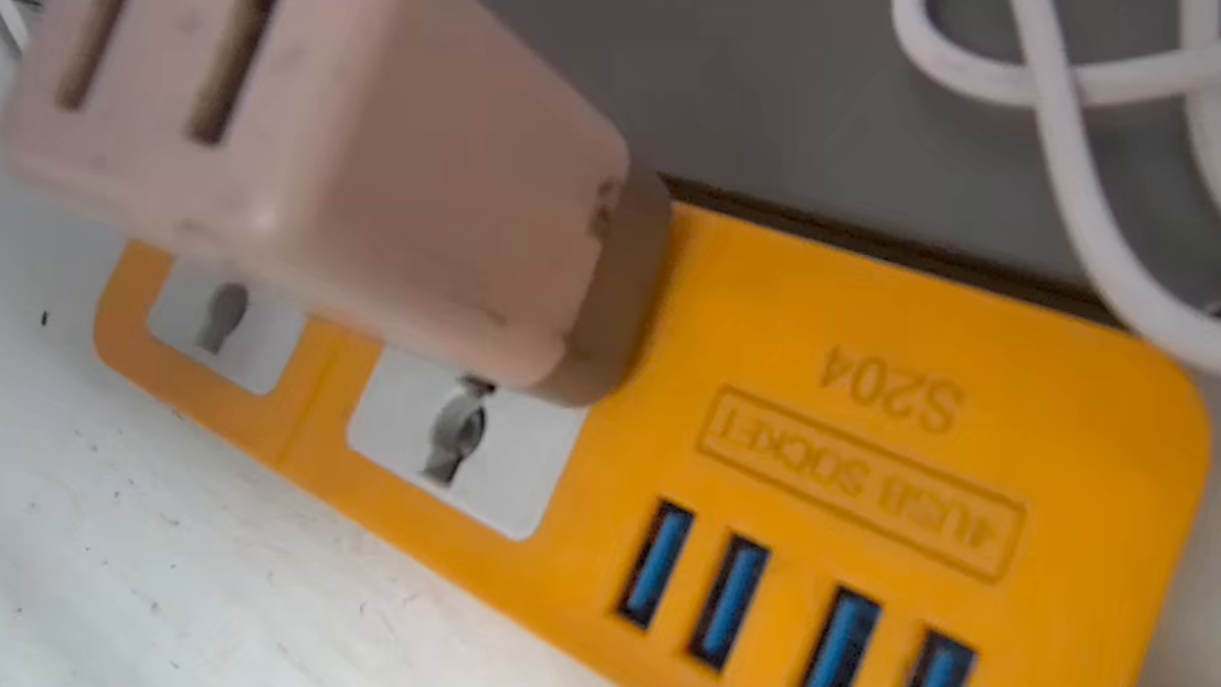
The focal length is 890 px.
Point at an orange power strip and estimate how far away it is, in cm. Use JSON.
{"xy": [859, 536], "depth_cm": 9.2}
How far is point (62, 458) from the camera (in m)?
0.180
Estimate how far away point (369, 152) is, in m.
0.073
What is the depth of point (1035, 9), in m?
0.105
